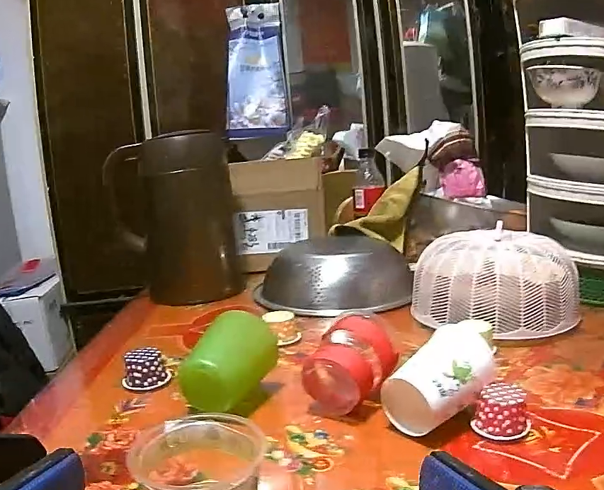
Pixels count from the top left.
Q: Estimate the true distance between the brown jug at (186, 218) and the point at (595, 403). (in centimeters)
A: 58.4
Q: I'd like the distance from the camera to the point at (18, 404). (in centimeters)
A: 104.2
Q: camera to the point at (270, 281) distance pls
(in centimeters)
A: 75.5
